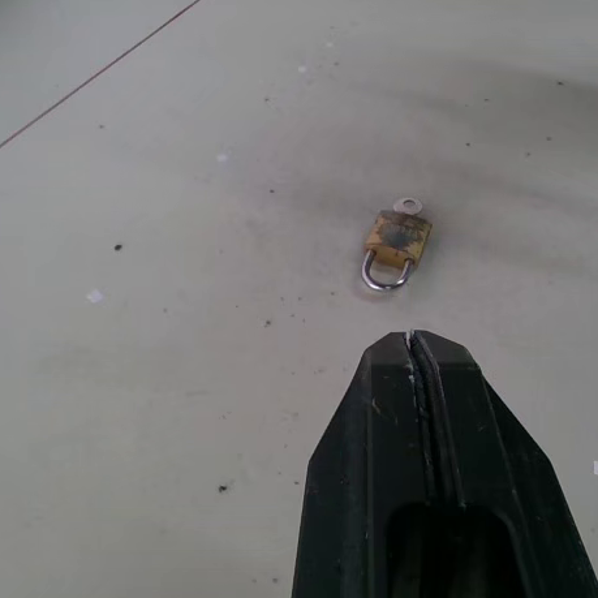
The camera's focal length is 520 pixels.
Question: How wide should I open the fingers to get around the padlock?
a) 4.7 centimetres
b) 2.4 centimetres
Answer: b) 2.4 centimetres

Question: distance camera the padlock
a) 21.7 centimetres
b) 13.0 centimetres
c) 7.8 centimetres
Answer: a) 21.7 centimetres

